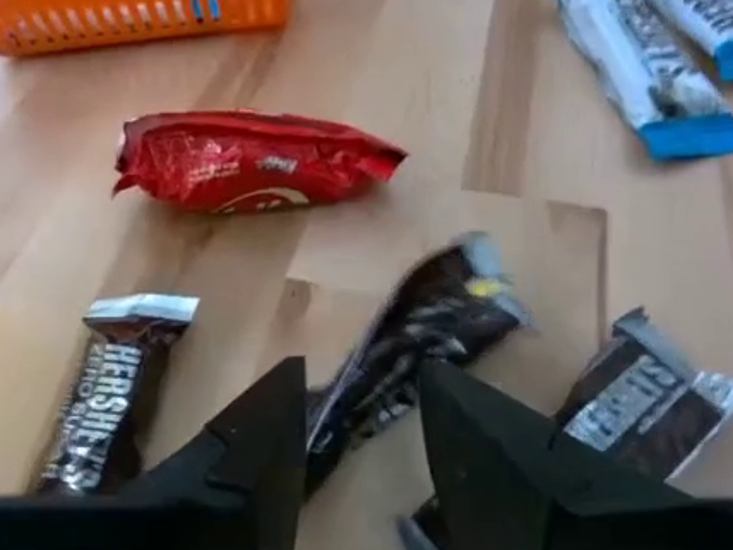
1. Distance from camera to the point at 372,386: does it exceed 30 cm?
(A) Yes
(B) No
B
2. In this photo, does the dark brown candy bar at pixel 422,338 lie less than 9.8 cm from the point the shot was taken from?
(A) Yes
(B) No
B
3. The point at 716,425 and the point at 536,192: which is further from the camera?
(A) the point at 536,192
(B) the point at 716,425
A
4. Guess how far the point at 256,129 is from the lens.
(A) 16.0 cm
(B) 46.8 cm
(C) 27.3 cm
A
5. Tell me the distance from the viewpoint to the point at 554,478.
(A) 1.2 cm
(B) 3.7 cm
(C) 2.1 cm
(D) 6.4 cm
D
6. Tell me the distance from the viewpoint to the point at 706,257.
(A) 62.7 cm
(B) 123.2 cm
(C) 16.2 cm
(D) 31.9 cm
C
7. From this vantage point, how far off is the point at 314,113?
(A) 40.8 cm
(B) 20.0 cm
B
